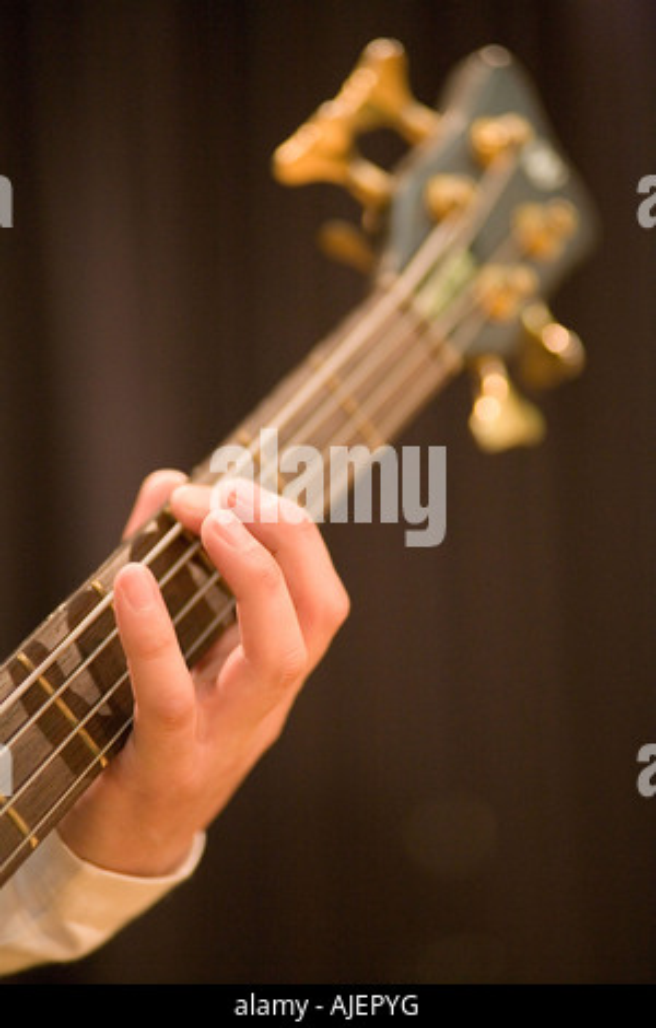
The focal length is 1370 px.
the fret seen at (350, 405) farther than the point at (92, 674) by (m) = 0.075
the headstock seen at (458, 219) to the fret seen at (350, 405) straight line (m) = 0.110
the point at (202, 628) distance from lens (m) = 0.481
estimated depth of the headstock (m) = 0.588
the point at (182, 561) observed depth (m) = 0.478
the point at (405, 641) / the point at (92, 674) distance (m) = 0.348
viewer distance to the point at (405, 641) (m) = 0.785
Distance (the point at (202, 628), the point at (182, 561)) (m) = 0.025
